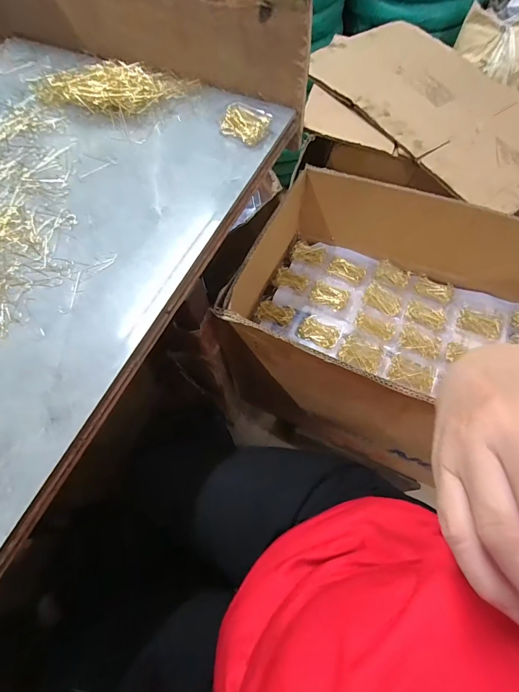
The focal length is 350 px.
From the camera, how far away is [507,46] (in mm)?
1065

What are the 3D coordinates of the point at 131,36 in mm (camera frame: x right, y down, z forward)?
(-215, -519, 591)

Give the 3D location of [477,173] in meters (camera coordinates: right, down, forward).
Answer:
(0.388, -0.307, 0.626)

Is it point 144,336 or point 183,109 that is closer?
point 144,336

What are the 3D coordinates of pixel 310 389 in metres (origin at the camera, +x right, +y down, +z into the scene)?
(0.081, 0.070, 0.566)

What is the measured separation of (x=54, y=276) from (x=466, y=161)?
701 millimetres

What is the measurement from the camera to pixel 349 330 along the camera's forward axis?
653 mm

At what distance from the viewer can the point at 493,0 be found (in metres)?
1.239

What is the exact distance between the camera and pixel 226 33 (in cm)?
52.9

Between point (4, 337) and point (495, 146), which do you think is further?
point (495, 146)

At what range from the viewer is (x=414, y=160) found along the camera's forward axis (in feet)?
2.027

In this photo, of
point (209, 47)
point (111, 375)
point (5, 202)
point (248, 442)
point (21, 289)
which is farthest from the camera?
point (248, 442)

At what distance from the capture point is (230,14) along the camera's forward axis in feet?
1.656

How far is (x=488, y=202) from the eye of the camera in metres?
0.592

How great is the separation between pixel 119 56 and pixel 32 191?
33.0 centimetres

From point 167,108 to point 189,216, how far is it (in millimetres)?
252

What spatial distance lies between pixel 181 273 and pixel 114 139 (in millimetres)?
285

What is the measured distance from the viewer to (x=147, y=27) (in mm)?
566

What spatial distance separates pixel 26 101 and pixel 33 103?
14 millimetres

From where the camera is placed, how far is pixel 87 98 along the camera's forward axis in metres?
0.549

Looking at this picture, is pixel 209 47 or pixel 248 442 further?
pixel 248 442

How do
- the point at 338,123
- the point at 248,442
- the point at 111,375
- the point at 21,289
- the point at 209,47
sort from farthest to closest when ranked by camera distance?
the point at 248,442, the point at 338,123, the point at 209,47, the point at 21,289, the point at 111,375

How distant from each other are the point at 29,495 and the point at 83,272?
0.838 feet
